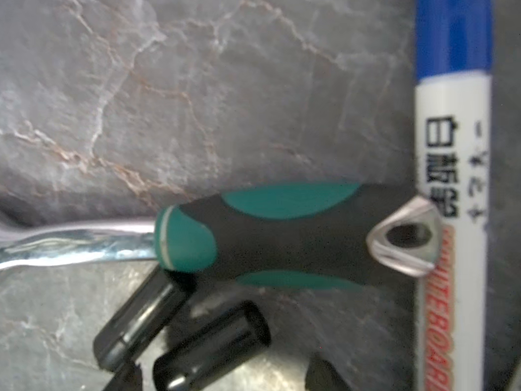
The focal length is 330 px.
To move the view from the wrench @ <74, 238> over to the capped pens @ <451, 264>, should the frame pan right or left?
right
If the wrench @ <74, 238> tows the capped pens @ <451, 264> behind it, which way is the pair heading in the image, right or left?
left
